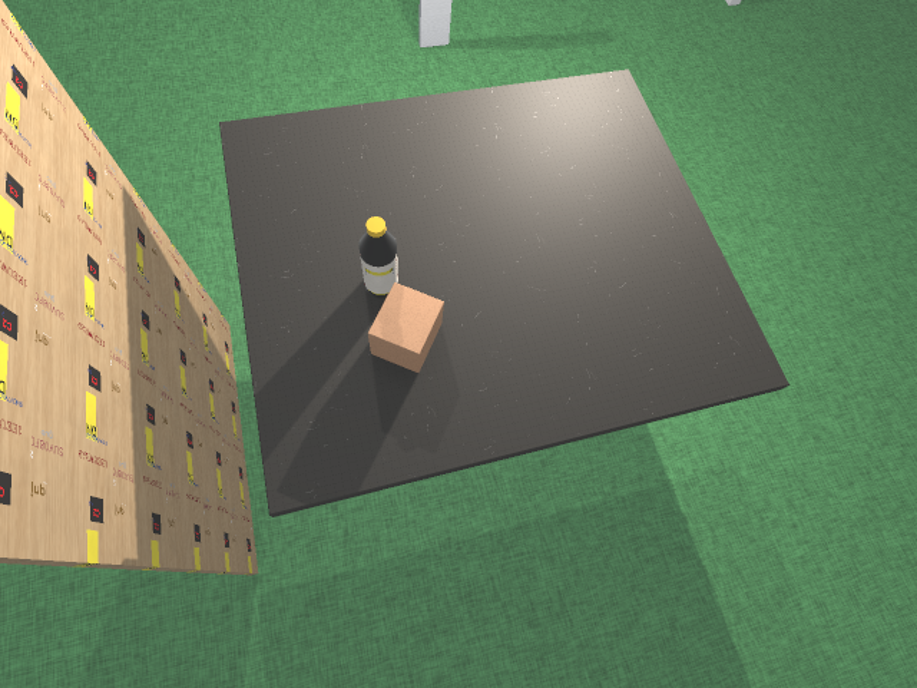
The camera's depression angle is 66 deg.
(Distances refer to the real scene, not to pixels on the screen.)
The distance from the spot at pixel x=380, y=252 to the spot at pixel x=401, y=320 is 11.4 cm.
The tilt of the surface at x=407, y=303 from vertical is 90 deg.
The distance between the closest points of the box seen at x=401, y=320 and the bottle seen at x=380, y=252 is 2.2 cm.
